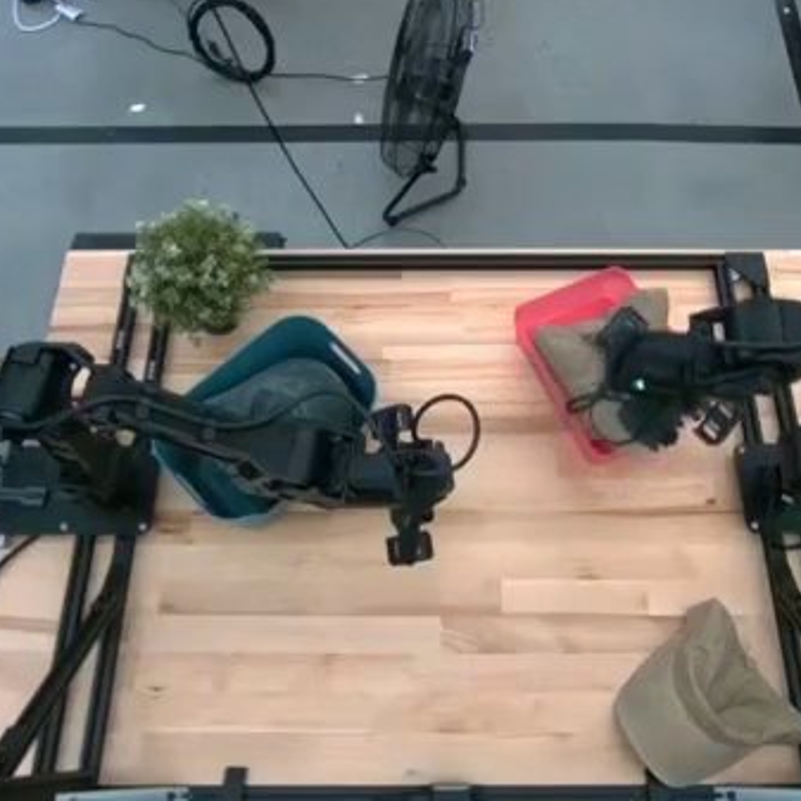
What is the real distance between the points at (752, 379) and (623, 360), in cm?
11.4
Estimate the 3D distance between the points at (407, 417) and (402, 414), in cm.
0.6
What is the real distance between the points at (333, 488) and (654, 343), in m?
0.333
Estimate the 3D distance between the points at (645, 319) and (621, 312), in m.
0.028
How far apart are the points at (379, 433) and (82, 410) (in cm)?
33.8
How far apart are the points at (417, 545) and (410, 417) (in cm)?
14.5
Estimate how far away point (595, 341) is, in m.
0.819
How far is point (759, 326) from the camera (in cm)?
65.4
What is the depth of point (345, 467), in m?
0.748
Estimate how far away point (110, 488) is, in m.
0.918
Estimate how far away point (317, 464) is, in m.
0.738
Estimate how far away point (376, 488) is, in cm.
73.6
